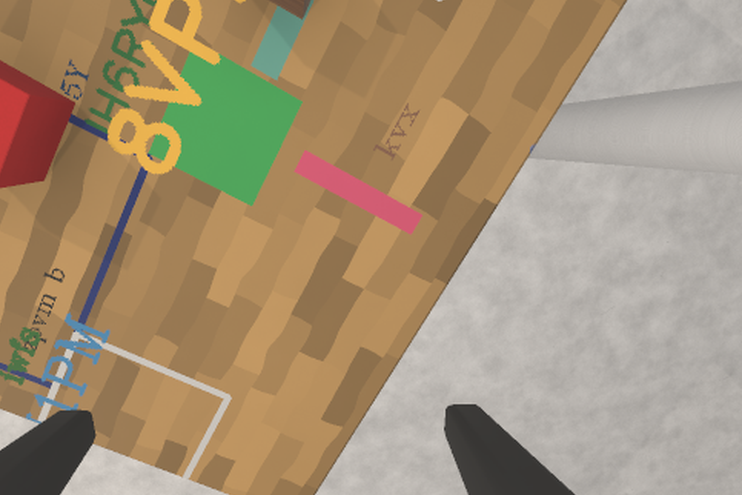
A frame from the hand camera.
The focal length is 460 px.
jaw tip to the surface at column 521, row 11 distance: 0.21 m.
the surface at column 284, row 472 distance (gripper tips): 0.19 m.
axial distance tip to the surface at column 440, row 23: 0.15 m.
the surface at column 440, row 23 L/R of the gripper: Right.
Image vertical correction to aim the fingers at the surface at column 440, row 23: Up.
